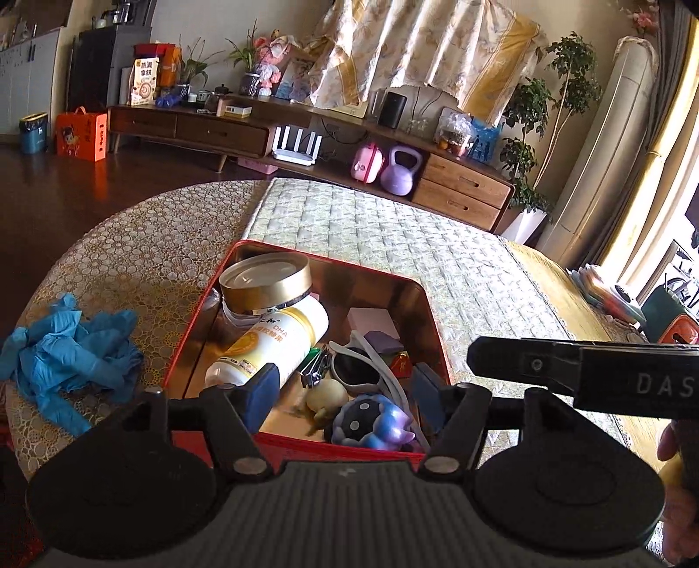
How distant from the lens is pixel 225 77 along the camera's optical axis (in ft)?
5.242

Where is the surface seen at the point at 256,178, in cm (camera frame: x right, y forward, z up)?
(-51.0, 175.0, 64.3)

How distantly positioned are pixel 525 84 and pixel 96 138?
99.08 inches

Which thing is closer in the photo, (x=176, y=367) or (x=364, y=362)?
(x=176, y=367)

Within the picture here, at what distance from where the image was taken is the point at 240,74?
5.165ft

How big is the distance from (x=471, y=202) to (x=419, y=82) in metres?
0.731

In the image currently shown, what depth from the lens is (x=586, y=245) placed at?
1559 mm

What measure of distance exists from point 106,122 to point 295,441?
222.4cm

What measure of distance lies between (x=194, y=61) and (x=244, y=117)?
644 millimetres

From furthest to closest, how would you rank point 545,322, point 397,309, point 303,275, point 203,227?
1. point 545,322
2. point 203,227
3. point 397,309
4. point 303,275

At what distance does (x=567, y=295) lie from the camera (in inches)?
22.79

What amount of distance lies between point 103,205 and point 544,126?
2293mm

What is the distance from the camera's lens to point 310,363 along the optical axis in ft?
0.794

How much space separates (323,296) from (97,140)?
2.070 meters

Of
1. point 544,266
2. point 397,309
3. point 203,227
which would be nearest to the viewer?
point 397,309

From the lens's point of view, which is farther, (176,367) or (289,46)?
(289,46)

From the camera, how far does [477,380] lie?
313mm

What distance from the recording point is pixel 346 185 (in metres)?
1.648

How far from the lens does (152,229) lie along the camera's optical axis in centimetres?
36.5

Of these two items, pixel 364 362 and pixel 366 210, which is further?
pixel 366 210

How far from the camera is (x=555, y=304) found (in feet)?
1.707

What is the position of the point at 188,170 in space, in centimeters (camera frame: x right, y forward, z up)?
(-89.4, 161.2, 68.3)

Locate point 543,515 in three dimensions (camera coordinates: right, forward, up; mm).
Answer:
(35, 39, -39)
